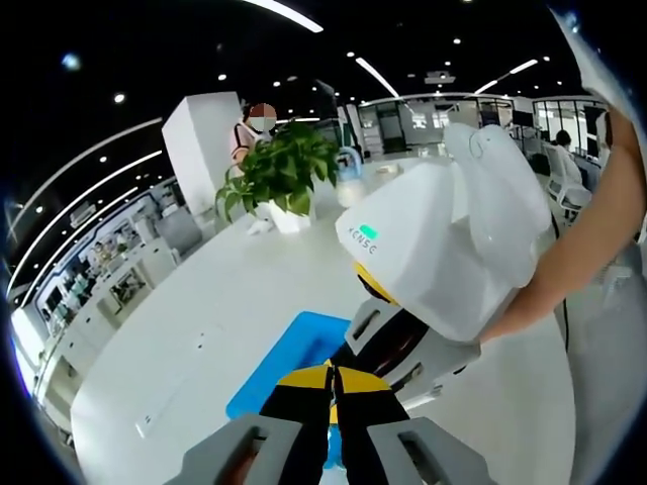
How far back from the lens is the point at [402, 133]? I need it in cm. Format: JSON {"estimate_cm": 474.9}
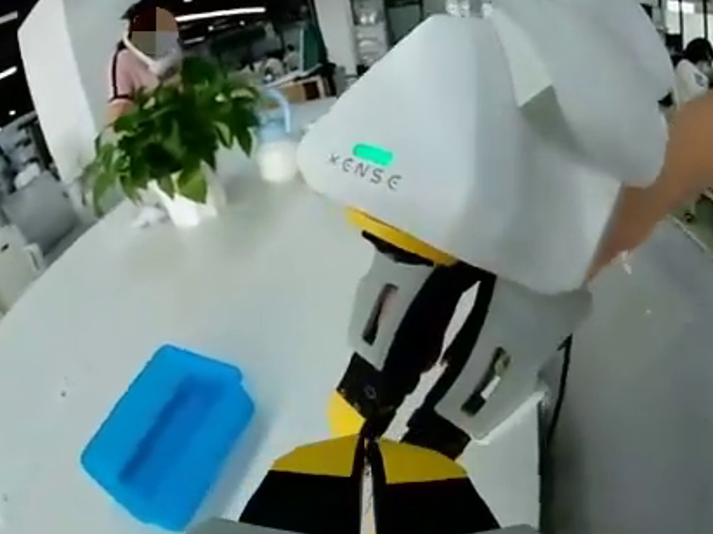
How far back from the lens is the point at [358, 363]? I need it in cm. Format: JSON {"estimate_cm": 15.6}
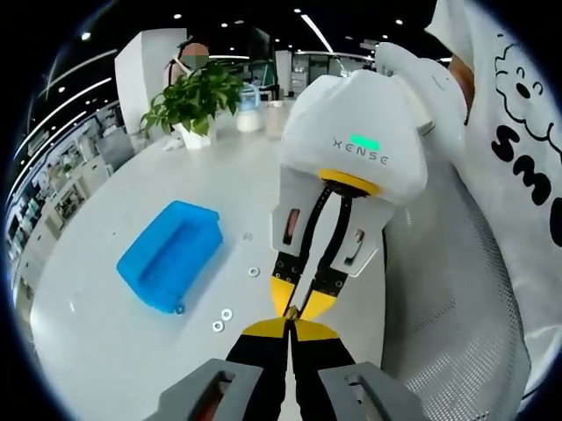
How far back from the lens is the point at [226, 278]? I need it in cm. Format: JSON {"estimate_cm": 25.1}
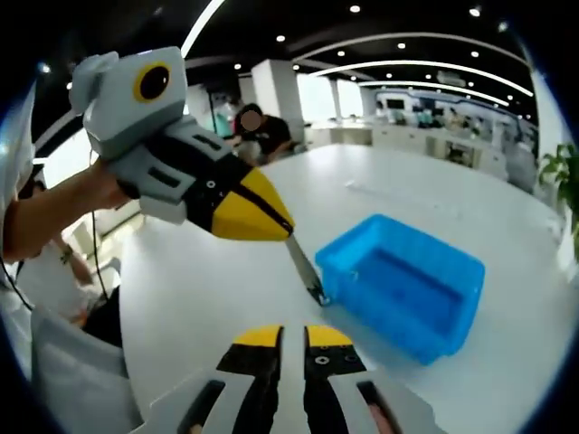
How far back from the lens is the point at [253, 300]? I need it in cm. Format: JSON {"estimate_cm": 22.9}
